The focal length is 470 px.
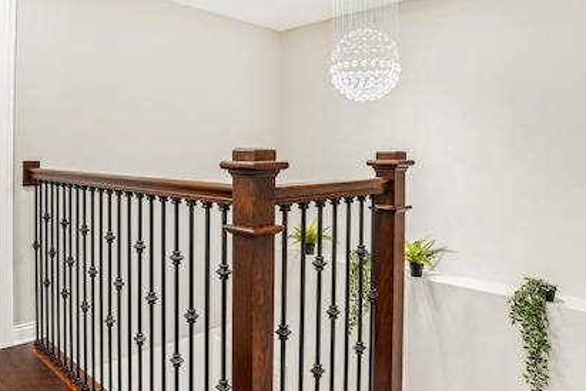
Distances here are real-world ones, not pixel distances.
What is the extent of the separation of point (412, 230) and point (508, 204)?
25.7 inches

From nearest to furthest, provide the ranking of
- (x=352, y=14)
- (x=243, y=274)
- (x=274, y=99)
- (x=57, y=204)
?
(x=243, y=274), (x=57, y=204), (x=352, y=14), (x=274, y=99)

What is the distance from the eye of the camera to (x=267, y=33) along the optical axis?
4040 mm

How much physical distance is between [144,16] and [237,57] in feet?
3.00

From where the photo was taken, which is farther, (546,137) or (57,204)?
(546,137)

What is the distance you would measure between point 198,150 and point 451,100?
182 cm

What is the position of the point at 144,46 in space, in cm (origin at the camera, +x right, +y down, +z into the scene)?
(-103, -103, 307)

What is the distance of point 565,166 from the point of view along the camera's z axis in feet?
9.45

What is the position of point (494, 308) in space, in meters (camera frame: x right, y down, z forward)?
(1.16, 0.65, 3.01)

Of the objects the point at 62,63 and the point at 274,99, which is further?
the point at 274,99

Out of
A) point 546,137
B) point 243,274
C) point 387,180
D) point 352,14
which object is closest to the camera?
point 243,274

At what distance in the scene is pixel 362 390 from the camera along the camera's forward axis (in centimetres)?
353

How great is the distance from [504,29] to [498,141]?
27.4 inches

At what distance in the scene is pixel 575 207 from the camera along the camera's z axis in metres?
2.87

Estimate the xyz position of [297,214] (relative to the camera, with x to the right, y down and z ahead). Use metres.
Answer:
(0.02, 0.16, 4.16)

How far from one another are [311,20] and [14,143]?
249 cm

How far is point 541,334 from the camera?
2837 millimetres

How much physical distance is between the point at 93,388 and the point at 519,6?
10.3 feet

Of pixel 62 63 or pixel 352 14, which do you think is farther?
pixel 352 14

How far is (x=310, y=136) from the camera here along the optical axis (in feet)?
13.3

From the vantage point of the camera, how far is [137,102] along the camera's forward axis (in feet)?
10.0

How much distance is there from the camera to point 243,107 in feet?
12.7

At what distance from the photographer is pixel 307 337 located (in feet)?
12.7
